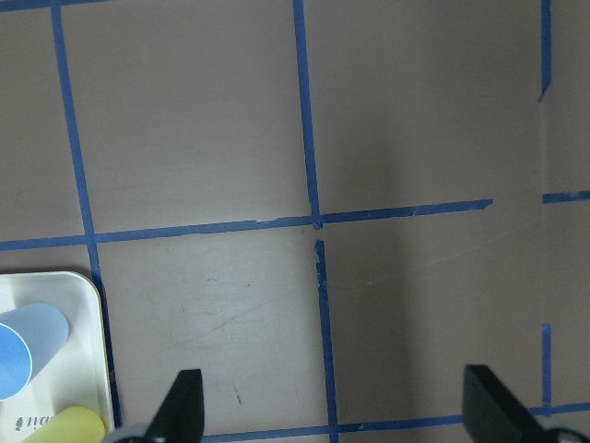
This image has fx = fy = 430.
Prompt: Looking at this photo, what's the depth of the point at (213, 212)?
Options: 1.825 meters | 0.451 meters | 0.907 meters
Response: 0.451 meters

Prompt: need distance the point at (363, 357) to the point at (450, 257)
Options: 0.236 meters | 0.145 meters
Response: 0.145 meters

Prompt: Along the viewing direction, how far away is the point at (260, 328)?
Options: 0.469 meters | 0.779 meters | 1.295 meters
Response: 0.469 meters

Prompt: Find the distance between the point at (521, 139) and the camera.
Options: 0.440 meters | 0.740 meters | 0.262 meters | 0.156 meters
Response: 0.440 meters

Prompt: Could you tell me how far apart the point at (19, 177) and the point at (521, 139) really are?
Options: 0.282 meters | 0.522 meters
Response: 0.522 meters

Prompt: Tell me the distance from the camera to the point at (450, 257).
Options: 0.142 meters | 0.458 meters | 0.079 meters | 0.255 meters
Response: 0.458 meters

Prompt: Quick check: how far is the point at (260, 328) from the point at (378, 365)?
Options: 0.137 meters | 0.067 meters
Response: 0.137 meters

